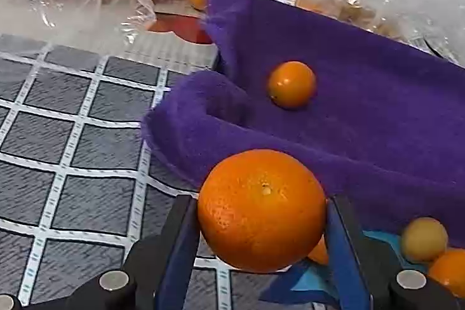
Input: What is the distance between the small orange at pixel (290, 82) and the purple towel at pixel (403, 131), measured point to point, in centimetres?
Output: My estimate is 10.5 centimetres.
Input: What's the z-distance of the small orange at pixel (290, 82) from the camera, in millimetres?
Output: Approximately 262 millimetres.
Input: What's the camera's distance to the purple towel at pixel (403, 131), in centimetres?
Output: The camera is 29.6 centimetres from the purple towel at pixel (403, 131).
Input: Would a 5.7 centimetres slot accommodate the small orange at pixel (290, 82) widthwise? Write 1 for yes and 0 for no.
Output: 1
